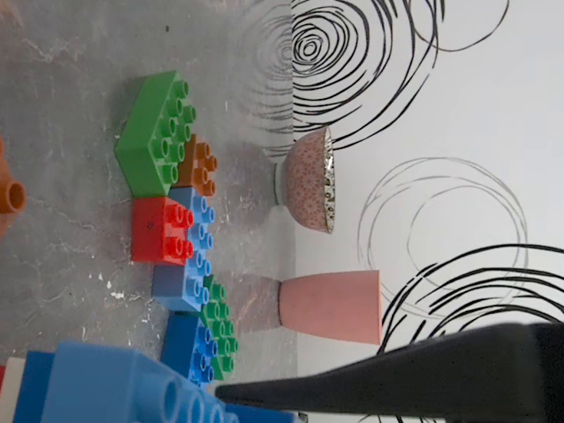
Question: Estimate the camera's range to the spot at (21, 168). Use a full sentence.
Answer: From the viewpoint of this photo, the spot at (21, 168) is 0.172m away.

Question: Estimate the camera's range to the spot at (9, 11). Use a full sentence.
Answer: From the viewpoint of this photo, the spot at (9, 11) is 0.170m away.

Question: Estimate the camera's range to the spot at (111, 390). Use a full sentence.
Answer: From the viewpoint of this photo, the spot at (111, 390) is 0.093m away.

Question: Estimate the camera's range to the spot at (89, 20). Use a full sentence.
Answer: From the viewpoint of this photo, the spot at (89, 20) is 0.227m away.

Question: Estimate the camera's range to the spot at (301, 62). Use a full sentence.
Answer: From the viewpoint of this photo, the spot at (301, 62) is 0.853m away.

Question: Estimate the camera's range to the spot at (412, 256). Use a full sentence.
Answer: From the viewpoint of this photo, the spot at (412, 256) is 0.796m away.

